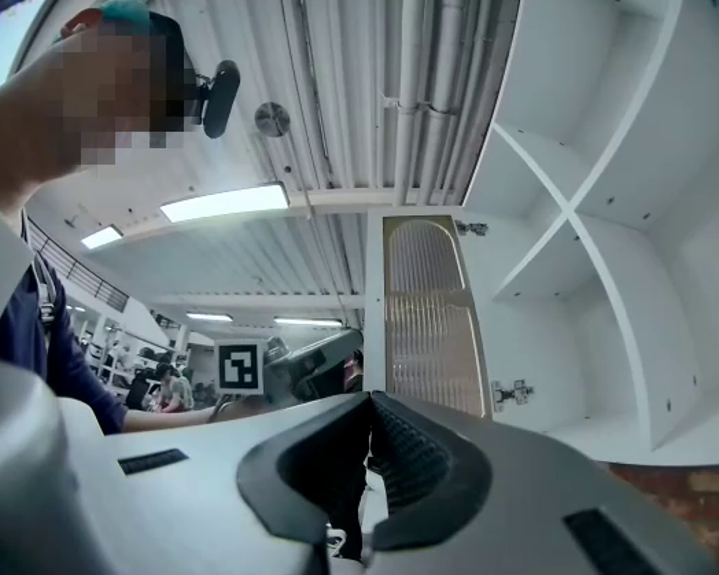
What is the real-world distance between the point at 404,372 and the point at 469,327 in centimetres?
17.5

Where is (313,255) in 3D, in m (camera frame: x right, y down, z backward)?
(-0.560, -0.381, -2.477)

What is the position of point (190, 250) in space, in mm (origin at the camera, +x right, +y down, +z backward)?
(-2322, -491, -2402)

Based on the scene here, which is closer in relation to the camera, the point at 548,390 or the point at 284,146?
the point at 548,390

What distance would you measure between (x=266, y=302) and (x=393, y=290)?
3346mm

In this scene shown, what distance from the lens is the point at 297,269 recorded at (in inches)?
107.77

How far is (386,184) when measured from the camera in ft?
5.253

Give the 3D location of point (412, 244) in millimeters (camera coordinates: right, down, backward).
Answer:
(141, -115, -537)

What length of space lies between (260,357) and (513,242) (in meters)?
0.670

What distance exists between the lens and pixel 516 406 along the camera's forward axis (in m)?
0.315

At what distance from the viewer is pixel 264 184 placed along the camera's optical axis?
4.050ft

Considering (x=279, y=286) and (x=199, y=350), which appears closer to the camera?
(x=279, y=286)

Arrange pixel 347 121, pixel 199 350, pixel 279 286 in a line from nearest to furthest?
pixel 347 121 < pixel 279 286 < pixel 199 350

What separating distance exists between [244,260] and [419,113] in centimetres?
254.1

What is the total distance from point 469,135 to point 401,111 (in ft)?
1.412

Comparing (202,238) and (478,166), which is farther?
(202,238)

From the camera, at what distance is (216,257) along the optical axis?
252.9cm

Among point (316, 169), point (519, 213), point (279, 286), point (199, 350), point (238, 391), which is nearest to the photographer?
point (238, 391)

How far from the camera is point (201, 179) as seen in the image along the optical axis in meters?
1.497

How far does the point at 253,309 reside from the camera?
137.95 inches

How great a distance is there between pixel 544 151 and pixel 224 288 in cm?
410.2

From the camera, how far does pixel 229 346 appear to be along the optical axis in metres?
0.228

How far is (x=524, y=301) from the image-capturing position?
16.36 inches
